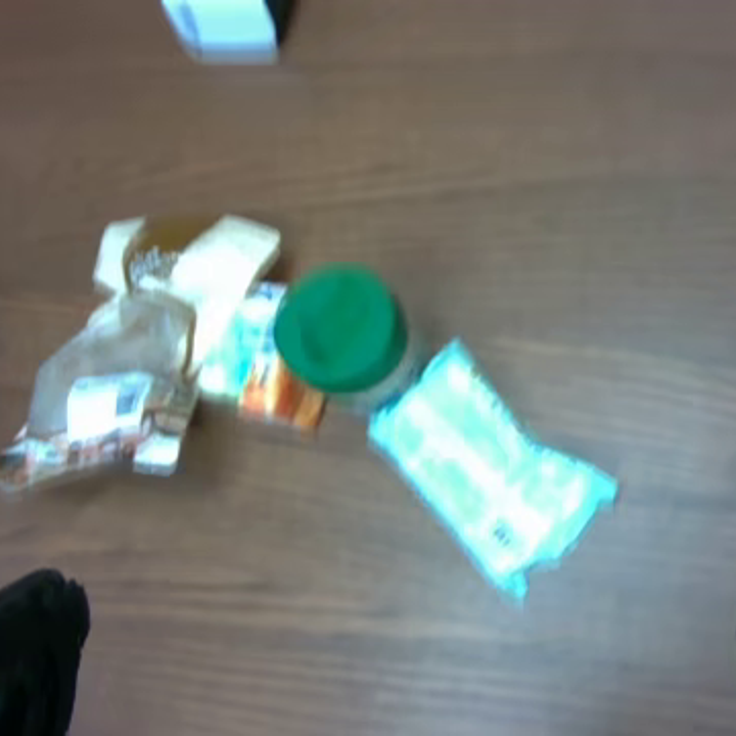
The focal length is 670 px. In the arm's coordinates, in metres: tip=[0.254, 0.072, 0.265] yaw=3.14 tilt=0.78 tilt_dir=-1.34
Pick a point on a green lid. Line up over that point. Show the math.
Green lid: at (338, 330)
Going straight down, the gripper lands at: (543, 596)
Offset right in the picture: about -0.089 m
Offset up in the picture: about 0.125 m
Picture right, in the arm's axes = (cos(yaw), sin(yaw)) = (cos(3.14), sin(3.14)) = (-1.000, 0.002)
Picture up, in the arm's axes = (-sin(yaw), cos(yaw)) = (-0.002, -1.000)
Move = offset right * picture right + offset up * picture up = -0.089 * (-1.000, 0.002) + 0.125 * (-0.002, -1.000) = (0.089, -0.125) m
Target = tip + move = (0.254, 0.072) + (0.089, -0.125) = (0.343, -0.053) m
Distance to move = sqrt(0.089^2 + (-0.125)^2) = 0.153 m
Lined up before moving (within 0.02 m)? 0.153 >= 0.02, so no
